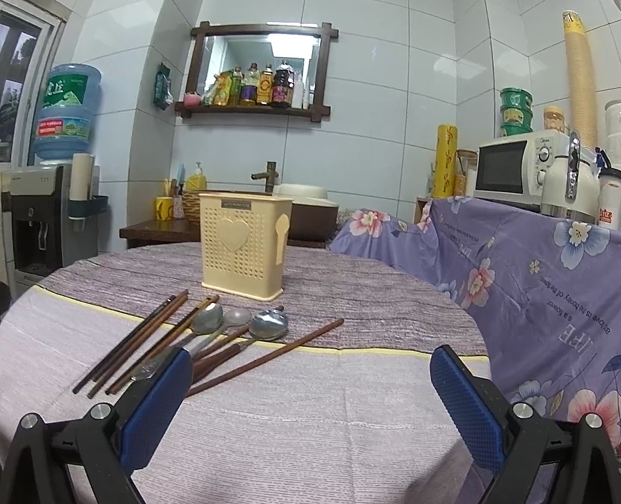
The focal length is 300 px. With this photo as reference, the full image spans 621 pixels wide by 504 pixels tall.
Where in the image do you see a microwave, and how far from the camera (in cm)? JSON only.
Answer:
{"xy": [518, 170], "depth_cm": 78.0}

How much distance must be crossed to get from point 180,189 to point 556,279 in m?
1.444

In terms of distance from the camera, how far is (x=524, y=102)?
825mm

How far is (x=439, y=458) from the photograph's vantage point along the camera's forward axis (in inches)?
6.44

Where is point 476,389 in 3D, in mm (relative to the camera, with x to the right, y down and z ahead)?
(51, 42, 73)

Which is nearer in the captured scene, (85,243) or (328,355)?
(328,355)

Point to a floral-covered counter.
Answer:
(575, 281)

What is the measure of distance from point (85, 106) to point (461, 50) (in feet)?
6.081

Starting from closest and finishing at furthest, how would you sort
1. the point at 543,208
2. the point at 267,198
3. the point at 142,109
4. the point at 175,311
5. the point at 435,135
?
the point at 175,311
the point at 267,198
the point at 543,208
the point at 142,109
the point at 435,135

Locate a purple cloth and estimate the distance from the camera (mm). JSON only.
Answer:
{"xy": [310, 459], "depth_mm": 164}

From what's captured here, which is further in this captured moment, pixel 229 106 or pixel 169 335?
pixel 229 106

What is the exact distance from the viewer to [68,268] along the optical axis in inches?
18.40

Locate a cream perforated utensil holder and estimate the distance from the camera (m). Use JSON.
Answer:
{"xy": [243, 247], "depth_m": 0.438}

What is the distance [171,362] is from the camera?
88mm

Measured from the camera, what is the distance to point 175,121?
4.329ft

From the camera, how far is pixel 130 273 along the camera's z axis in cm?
49.5

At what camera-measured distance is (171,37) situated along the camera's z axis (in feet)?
3.373

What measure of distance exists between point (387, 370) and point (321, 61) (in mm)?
1467

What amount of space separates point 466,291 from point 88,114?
1.528 m

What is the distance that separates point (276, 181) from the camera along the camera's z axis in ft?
4.650

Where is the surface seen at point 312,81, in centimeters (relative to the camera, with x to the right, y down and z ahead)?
(1.1, -86.1, 131.5)
